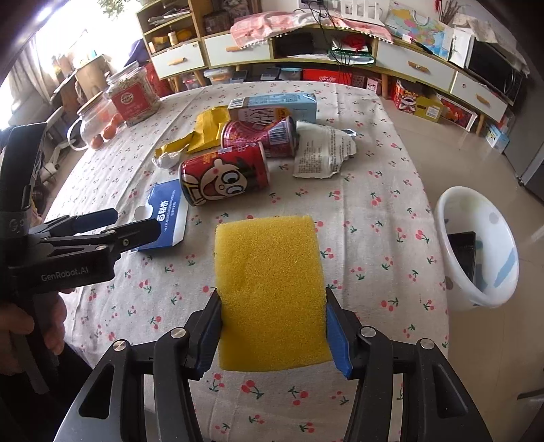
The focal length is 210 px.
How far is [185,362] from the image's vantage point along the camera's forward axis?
0.062m

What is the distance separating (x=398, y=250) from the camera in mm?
179

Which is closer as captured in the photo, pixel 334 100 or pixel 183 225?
pixel 183 225

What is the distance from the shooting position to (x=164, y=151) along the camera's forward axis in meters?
0.258

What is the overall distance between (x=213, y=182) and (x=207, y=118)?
0.173 meters

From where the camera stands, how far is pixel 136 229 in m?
0.127

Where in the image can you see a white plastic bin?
(476,245)

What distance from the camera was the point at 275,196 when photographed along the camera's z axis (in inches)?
8.51

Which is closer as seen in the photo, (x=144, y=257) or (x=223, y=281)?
(x=223, y=281)

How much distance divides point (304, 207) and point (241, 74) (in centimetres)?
113.0

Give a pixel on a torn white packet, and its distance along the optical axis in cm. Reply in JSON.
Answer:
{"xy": [323, 153], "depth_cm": 21.8}

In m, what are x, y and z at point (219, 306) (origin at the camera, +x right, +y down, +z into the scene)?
(-0.028, 0.034, 0.100)

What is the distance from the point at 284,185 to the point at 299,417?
0.726ft

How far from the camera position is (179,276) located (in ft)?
0.607

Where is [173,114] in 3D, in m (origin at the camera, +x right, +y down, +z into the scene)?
(-0.205, -0.256, 0.336)

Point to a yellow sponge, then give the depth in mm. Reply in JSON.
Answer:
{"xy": [269, 292], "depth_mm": 105}

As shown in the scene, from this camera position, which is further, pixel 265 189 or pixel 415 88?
pixel 415 88

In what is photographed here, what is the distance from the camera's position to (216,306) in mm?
97

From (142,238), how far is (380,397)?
16.4cm

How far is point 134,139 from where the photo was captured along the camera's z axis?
321 mm
